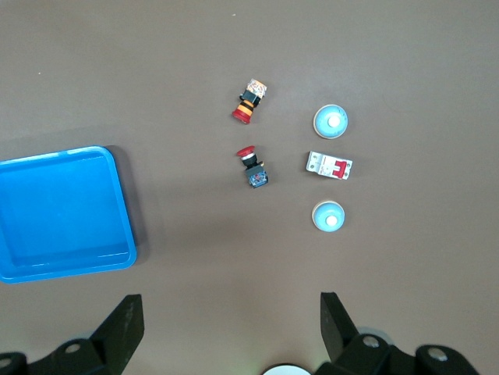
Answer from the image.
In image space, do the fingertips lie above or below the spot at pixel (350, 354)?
above

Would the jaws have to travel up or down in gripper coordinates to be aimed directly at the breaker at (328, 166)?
up

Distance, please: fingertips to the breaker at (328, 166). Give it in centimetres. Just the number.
41.7

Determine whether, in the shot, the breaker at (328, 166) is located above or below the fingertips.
above

